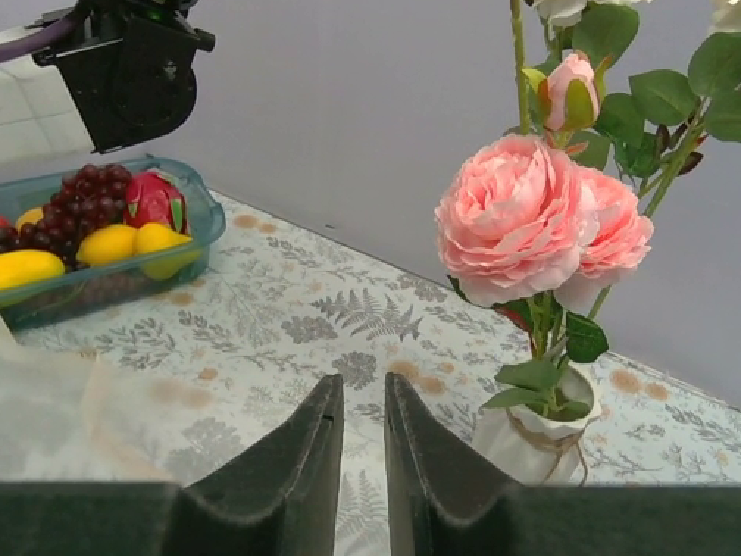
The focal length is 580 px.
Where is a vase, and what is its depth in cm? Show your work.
Position in the image: (532, 447)
Edges: (483, 410), (582, 432)
Span in pixels = sqrt((582 - 483)^2 + (432 - 410)^2) = 101 px
Physical span: about 7.5 cm
Depth = focal length * physical span / span in pixels = 580 * 7.5 / 101 = 43.1 cm
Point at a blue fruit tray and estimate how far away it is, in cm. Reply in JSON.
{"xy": [78, 293], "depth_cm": 72.8}
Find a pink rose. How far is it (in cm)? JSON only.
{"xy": [516, 215], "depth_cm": 23.1}
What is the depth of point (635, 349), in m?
0.781
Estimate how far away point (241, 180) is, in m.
0.978
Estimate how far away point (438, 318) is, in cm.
80.5
